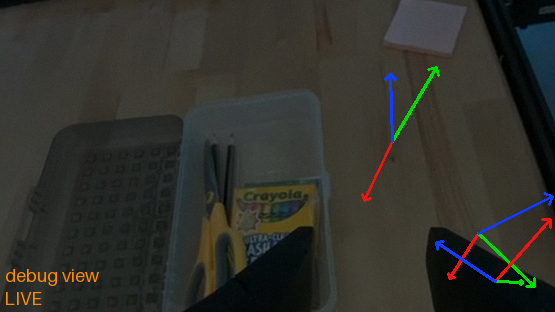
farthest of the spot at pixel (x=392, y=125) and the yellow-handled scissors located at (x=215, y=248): spot at pixel (x=392, y=125)
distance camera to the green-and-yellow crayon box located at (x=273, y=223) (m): 0.334
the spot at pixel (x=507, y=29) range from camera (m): 0.434
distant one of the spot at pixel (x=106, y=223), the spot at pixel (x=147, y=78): spot at pixel (x=147, y=78)
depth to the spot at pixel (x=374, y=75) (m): 0.449
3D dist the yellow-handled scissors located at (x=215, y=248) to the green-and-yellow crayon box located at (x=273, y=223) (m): 0.048
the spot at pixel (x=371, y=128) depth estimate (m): 0.412
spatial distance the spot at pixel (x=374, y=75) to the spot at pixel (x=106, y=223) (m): 0.308
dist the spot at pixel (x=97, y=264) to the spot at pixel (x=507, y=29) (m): 0.477
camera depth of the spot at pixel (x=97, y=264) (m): 0.390
